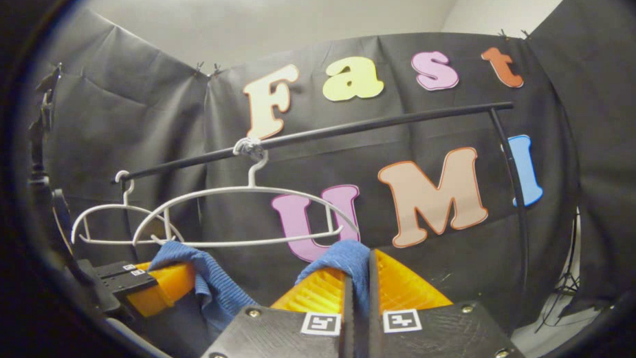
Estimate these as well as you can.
Input: How far is point (305, 147) from me, looking through this camera?
Output: 77cm.
Input: In this picture, how far from the camera is point (258, 254)?
Output: 76cm.
Input: Can you tell me whether point (283, 65) or point (428, 25) is closer to the camera?
Output: Point (283, 65).
Input: Where along the depth axis is point (323, 161), counting from the camera?
Output: 75cm.
Input: From this vantage point, how far off is point (338, 69)?
Output: 80cm.
Input: what depth is point (262, 113) at
Output: 83cm.
